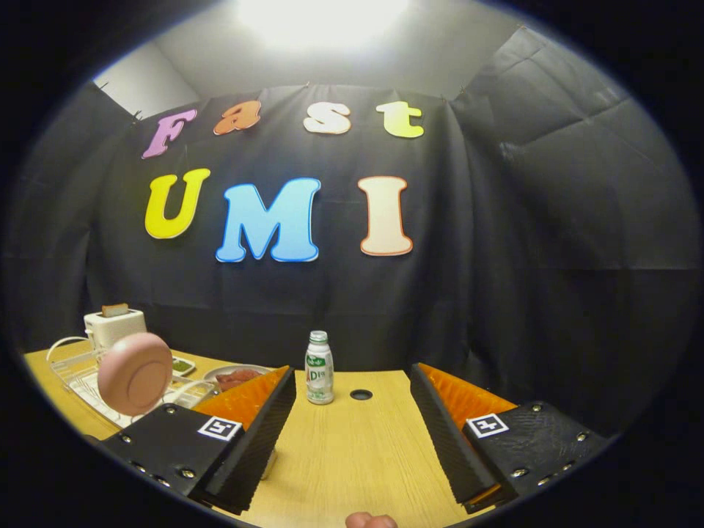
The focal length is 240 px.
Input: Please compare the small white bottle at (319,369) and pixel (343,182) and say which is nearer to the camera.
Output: small white bottle at (319,369)
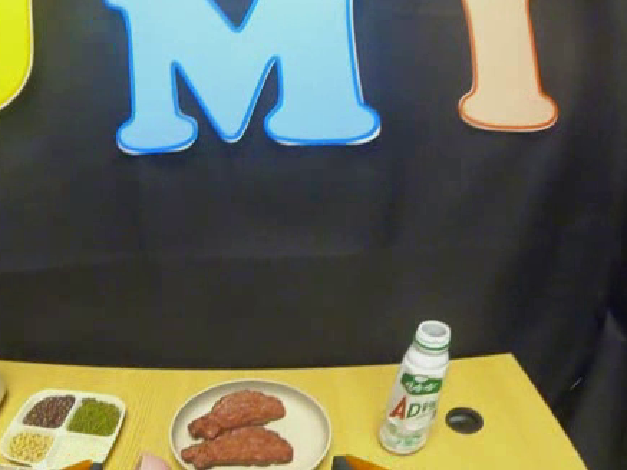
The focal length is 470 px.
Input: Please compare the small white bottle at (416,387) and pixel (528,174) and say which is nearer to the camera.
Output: small white bottle at (416,387)
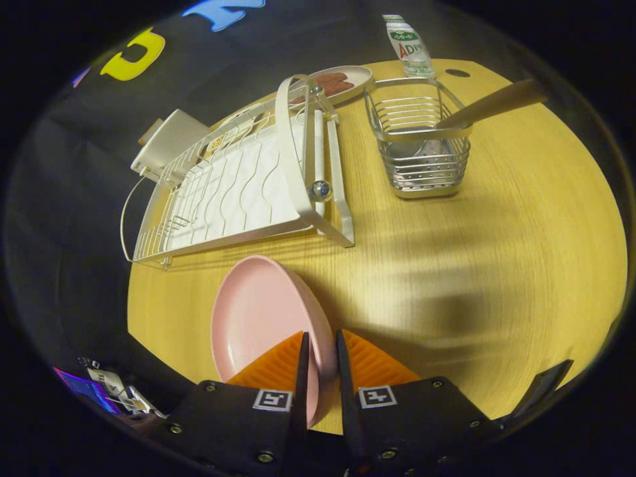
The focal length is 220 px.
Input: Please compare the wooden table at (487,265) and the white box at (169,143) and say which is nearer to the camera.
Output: wooden table
